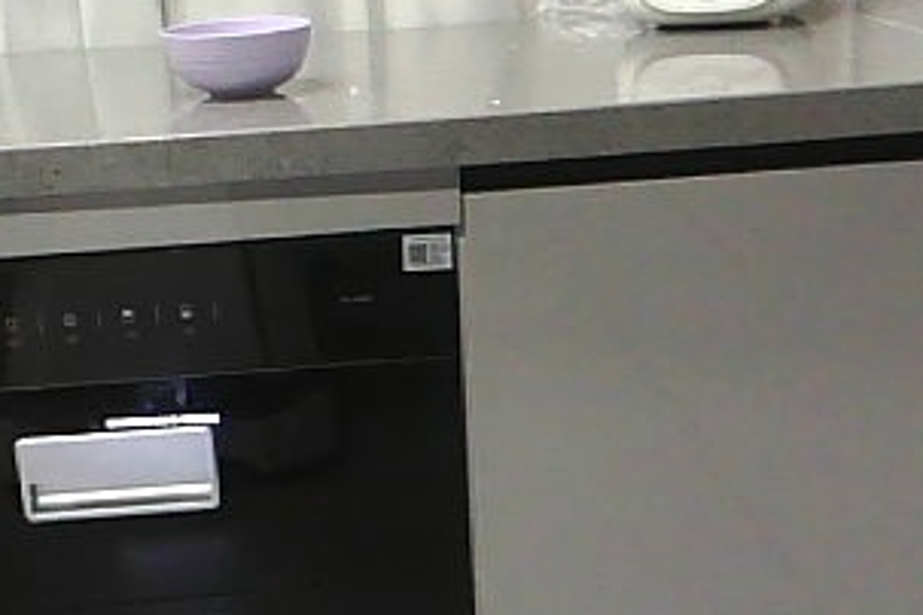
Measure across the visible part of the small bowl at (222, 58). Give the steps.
True size ≈ 11.6 cm
Edges: (171, 64), (307, 50)
Apparent size = √((307 − 171)² + (64 − 50)²) = 137 px
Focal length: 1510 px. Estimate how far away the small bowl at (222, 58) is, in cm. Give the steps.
Distance from the camera = focal length × true size / apparent size = 1510 × 11.6 / 137 = 127.9 cm
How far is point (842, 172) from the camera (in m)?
1.19
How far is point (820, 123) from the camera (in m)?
1.17
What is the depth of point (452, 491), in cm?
128.4
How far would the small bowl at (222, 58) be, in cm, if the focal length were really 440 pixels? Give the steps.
Distance from the camera = focal length × true size / apparent size = 440 × 11.6 / 137 = 37.3 cm
